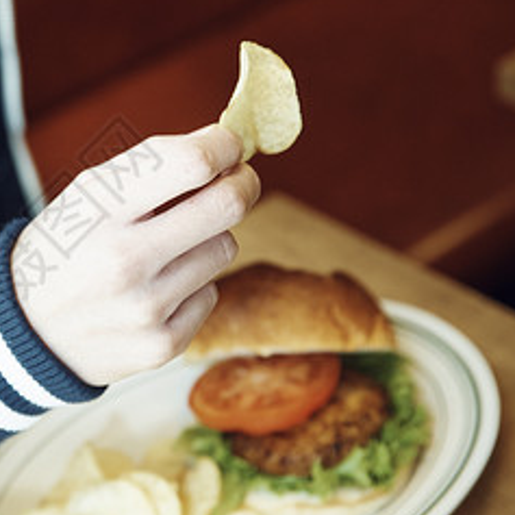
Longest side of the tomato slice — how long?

Around 8.1 centimeters

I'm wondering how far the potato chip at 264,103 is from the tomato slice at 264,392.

Around 20.5 centimeters

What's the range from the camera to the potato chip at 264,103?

Around 76.3 centimeters

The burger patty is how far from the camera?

Around 90.8 centimeters

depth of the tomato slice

Around 90.9 centimeters

